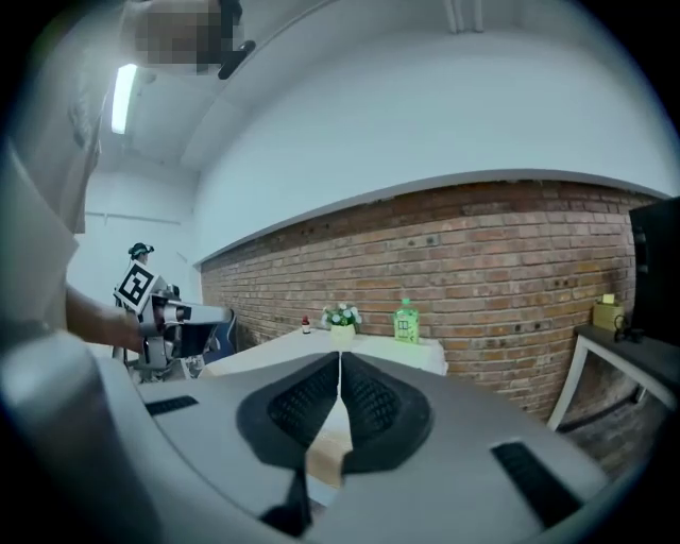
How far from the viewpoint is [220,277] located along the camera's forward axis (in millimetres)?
1675

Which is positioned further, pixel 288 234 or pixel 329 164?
pixel 288 234

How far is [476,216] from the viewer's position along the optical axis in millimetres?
558

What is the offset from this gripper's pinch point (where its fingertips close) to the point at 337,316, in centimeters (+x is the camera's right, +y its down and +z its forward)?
(-1.5, 15.4, 64.1)

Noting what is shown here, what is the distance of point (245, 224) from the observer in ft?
3.668

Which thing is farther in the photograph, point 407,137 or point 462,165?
point 407,137

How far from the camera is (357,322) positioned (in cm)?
74.4

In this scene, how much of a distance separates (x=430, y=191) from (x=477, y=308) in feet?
1.859

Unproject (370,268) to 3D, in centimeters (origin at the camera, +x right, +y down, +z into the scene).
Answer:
(14.3, -2.3, 79.6)

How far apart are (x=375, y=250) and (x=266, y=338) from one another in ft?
3.699

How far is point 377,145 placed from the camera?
2.060 feet

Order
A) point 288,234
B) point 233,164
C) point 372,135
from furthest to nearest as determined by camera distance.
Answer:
point 233,164 → point 288,234 → point 372,135

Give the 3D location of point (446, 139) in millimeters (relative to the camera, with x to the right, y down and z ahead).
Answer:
(438, -557, 483)

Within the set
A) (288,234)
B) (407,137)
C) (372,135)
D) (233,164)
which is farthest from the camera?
(233,164)

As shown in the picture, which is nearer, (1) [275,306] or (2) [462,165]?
(2) [462,165]

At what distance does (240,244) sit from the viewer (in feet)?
4.644

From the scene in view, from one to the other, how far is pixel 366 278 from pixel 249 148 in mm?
1642

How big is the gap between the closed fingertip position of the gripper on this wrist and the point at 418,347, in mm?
510

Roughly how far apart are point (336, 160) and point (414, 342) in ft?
3.025

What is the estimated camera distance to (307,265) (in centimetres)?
99.3

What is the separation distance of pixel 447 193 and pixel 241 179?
159.5cm

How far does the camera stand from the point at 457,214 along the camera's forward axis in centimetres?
59.8

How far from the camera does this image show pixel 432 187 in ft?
1.970

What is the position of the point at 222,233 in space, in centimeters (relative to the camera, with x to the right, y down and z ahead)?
(-118.2, -39.3, 135.3)

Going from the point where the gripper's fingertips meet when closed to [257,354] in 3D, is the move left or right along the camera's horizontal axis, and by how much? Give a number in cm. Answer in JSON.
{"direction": "left", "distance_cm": 37.4}

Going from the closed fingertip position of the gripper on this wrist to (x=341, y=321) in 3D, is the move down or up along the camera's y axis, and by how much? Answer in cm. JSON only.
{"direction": "down", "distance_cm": 17.8}

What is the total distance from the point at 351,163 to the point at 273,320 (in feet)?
3.836
